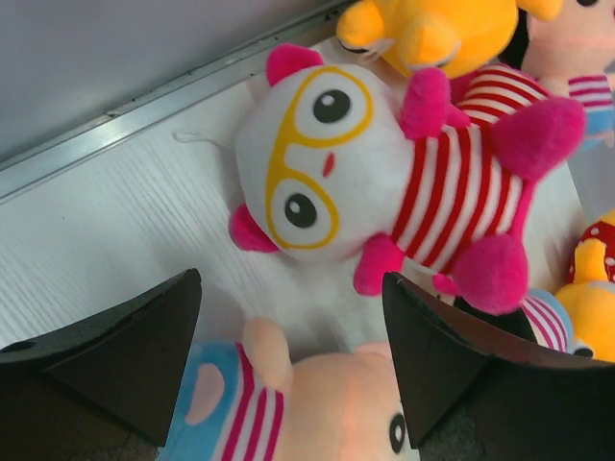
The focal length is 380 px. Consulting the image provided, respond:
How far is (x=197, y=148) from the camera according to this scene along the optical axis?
0.846 ft

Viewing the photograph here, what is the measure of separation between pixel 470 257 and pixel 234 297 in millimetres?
160

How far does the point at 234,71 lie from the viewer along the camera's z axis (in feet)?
0.899

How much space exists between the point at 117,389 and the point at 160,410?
0.098 feet

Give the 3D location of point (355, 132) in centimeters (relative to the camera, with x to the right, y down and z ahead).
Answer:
(2.6, -5.3, 19.5)

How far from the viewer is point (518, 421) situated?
0.057 meters

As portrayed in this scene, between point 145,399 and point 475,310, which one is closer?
point 145,399

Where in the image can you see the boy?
(327,414)

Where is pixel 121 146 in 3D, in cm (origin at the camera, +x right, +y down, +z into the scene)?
(-11.6, -5.6, 23.7)

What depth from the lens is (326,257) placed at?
0.233 metres

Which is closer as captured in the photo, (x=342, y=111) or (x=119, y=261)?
(x=342, y=111)

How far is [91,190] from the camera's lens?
231 millimetres

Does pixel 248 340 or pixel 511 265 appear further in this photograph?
pixel 248 340

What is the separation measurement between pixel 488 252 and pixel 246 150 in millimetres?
143

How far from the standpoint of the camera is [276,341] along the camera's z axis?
8.44 inches

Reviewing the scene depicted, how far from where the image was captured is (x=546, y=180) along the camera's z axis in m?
0.424

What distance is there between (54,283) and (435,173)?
0.227 metres

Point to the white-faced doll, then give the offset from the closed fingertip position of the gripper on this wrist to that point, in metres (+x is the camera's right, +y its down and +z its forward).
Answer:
[327, 163], offset (0.016, -0.054, 0.047)

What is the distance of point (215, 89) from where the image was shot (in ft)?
0.882
